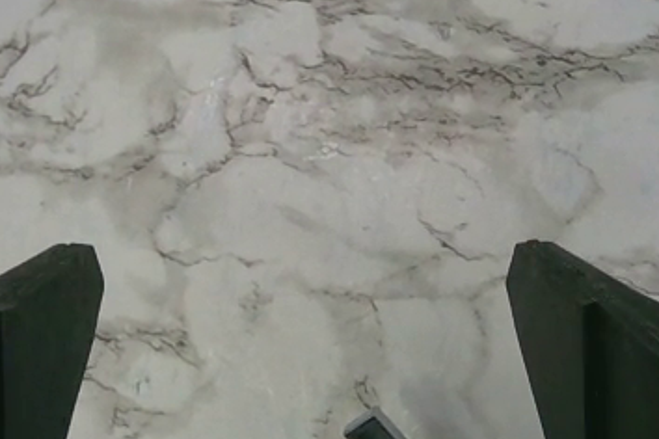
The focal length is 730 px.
the marble horizontal offset from tool tip:
left 0.7 centimetres
the marble depth along approach from the fingertips:
18.1 centimetres
